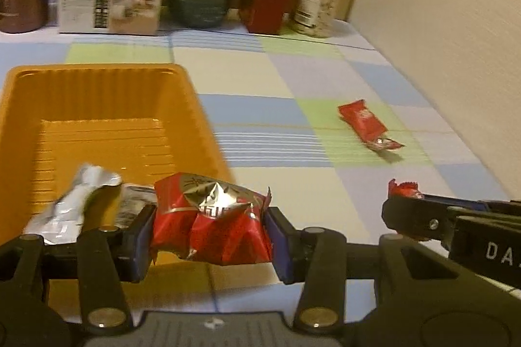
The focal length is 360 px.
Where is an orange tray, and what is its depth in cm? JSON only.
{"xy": [106, 91], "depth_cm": 42.0}
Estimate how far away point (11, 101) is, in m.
0.338
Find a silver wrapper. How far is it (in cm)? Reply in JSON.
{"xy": [73, 207], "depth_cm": 28.6}
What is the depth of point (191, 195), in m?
0.141
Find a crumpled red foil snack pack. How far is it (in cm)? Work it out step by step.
Position in the image: (211, 224)
Endpoints: (155, 216), (264, 223)
Apparent span = sqrt((264 - 155)**2 + (223 - 216)**2) = 109 px
True span ~ 4.2 cm
Distance = focal length * true span / apparent span = 360 * 4.2 / 109 = 13.9 cm
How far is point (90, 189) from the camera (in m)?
0.312
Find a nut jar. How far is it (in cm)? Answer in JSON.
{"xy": [317, 1], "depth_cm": 69.2}
